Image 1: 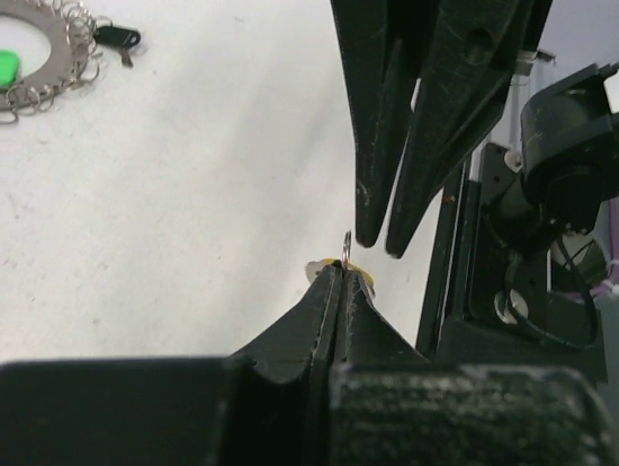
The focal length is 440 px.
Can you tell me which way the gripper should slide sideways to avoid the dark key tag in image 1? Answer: right
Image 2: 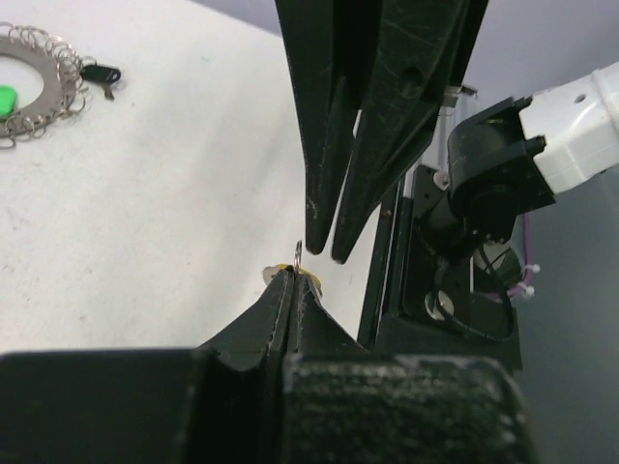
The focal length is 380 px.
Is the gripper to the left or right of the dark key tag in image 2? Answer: right
